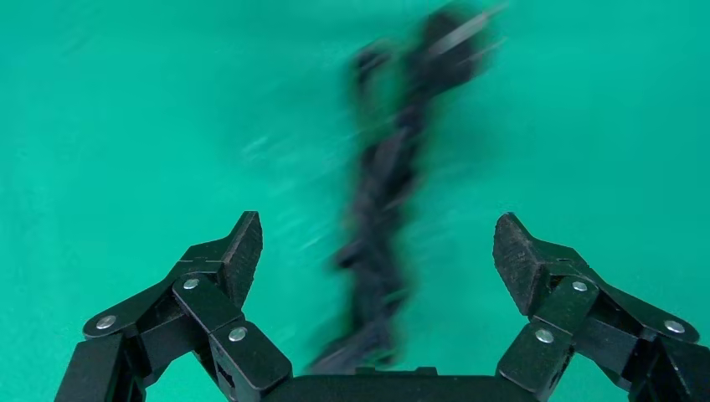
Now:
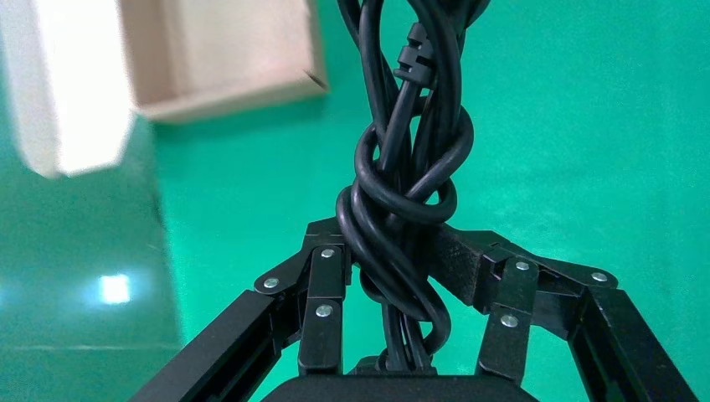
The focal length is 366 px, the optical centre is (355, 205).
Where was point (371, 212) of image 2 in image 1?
moved
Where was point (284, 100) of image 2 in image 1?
out of view
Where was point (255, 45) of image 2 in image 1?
out of view
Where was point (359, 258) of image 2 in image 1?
on the gripper
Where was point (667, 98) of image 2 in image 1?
out of view
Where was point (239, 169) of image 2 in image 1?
out of view
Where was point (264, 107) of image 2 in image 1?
out of view
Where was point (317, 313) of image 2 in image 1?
on the gripper
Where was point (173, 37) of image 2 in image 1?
out of view
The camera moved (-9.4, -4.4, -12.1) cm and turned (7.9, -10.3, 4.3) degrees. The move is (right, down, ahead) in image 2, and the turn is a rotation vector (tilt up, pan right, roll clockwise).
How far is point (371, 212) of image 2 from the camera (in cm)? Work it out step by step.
In image 1: it moved, so can't triangulate
Depth by eye ≈ 13.2 cm
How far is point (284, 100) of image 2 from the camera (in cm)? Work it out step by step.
In image 1: out of view, so can't triangulate
Depth by eye ≈ 35.7 cm
